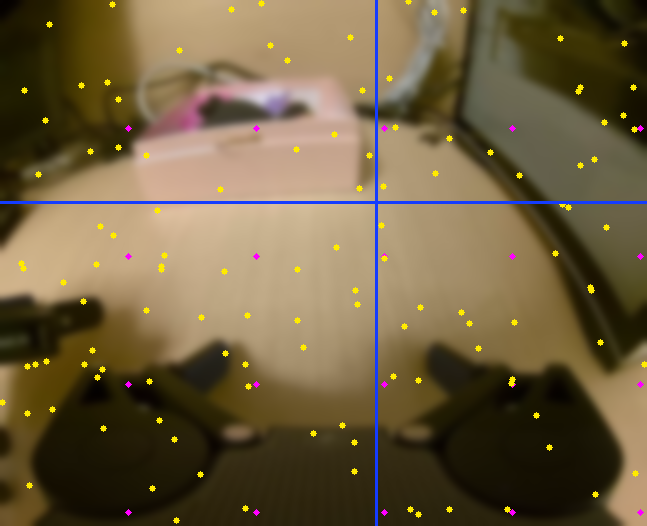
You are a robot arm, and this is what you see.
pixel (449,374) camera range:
0.107m
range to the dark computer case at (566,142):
0.165m
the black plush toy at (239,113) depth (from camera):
0.222m
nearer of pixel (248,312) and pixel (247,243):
pixel (248,312)
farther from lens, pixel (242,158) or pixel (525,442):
pixel (242,158)
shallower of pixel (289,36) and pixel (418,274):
pixel (418,274)
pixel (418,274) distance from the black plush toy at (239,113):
0.194m
